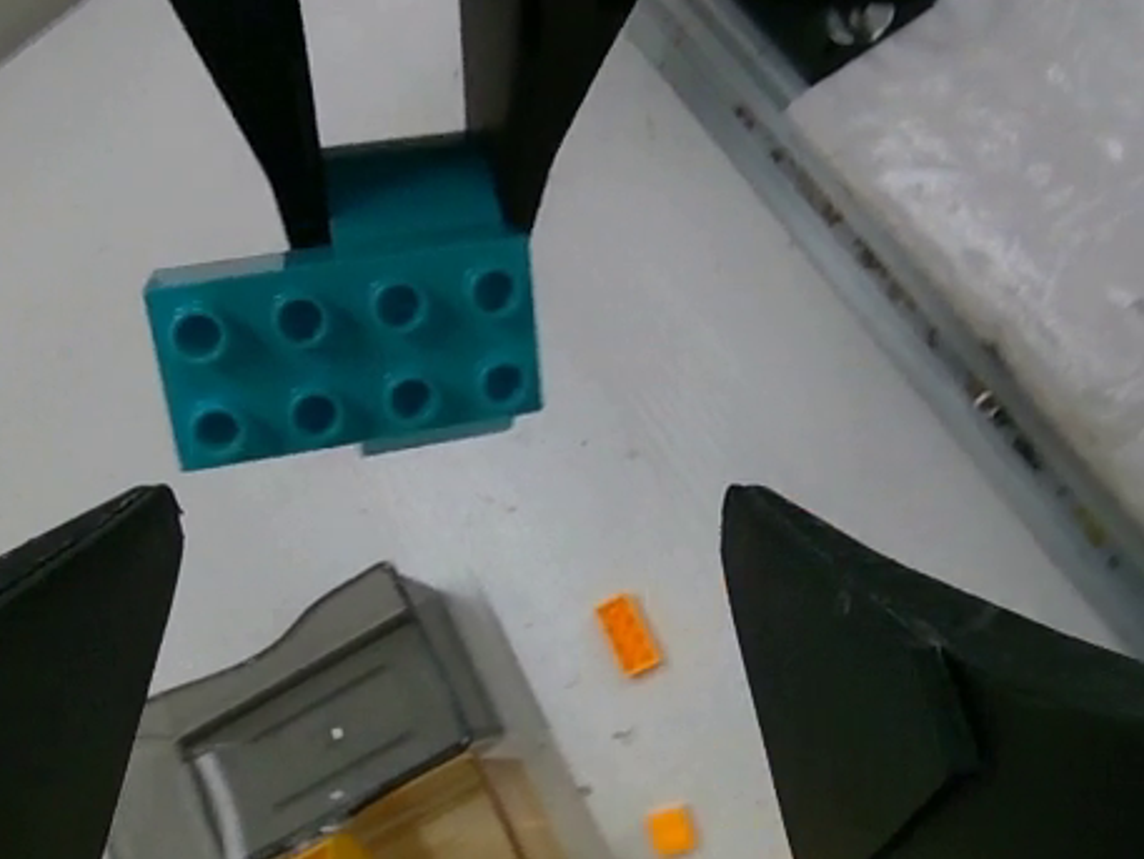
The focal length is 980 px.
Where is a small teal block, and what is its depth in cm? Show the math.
Position in the image: (386, 339)
Endpoints: (150, 322), (529, 283)
Span in pixels = sqrt((529 - 150)^2 + (322 - 283)^2) = 381 px
True span ≈ 6.1 cm
Distance from the camera = focal length * true span / span in pixels = 980 * 6.1 / 381 = 15.7 cm
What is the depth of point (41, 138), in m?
0.611
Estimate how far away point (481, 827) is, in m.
0.410
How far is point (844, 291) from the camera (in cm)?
43.4
